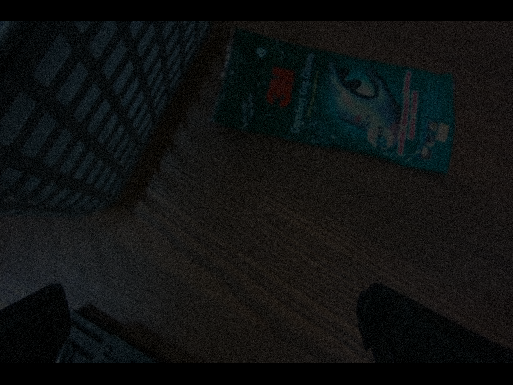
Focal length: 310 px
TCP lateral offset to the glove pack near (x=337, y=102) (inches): 5.8 to the right
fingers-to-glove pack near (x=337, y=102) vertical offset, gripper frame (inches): 0.2 up
